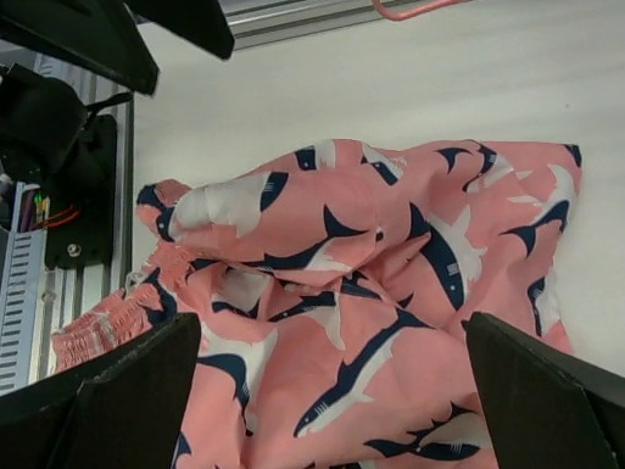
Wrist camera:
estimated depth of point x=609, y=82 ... 0.563 metres
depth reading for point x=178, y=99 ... 0.617 metres
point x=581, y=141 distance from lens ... 0.529 metres
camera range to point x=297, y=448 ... 0.354 metres
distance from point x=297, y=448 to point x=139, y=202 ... 0.238 metres
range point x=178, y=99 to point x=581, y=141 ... 0.486 metres
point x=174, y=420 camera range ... 0.127 metres
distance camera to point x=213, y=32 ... 0.290 metres
